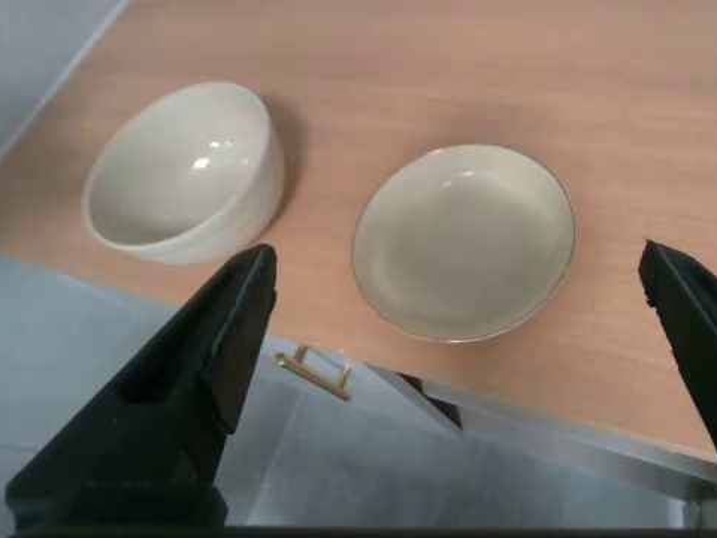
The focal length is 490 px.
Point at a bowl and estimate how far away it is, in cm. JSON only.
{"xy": [465, 232], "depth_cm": 32.1}
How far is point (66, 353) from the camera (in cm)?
64.1
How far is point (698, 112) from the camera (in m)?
0.331
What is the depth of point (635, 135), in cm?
33.3
